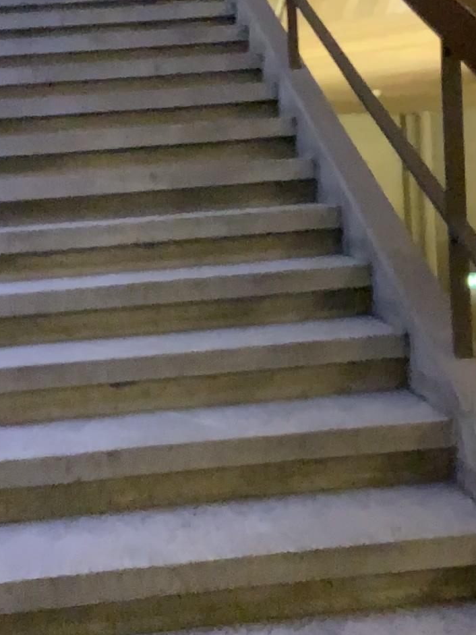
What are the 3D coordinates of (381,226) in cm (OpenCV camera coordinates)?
(41, -26, 310)

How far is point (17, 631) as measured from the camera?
2.11m

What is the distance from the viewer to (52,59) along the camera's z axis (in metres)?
4.63

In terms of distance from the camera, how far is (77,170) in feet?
12.1

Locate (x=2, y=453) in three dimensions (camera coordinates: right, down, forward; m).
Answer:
(-0.54, 0.31, 2.45)

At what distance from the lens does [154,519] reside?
7.62ft

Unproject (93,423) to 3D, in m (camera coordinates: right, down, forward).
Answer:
(-0.34, 0.25, 2.57)

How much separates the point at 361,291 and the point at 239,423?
2.67 ft

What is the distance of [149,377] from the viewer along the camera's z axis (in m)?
2.75

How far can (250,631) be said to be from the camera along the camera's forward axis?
209cm

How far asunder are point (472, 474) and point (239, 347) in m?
0.68

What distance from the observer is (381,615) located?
7.01ft

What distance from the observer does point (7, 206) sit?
11.4 ft

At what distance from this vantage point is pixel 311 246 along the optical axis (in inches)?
130
